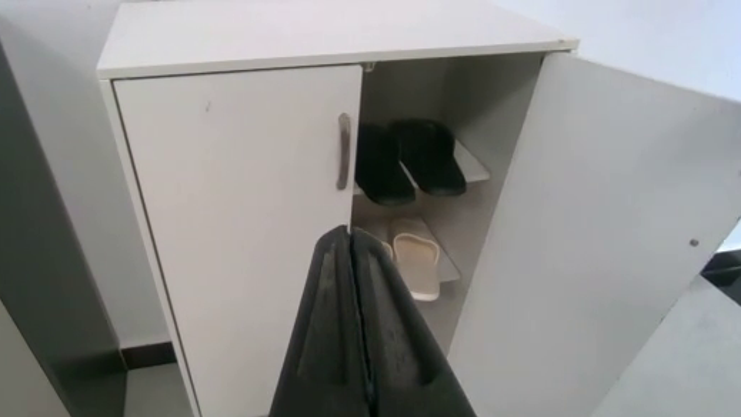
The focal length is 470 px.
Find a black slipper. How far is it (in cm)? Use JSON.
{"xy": [424, 137], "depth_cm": 71.1}
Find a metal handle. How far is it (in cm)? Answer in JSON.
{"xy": [346, 116], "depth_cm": 48.3}
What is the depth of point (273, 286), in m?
0.624
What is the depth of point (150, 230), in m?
0.524
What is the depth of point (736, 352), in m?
1.153
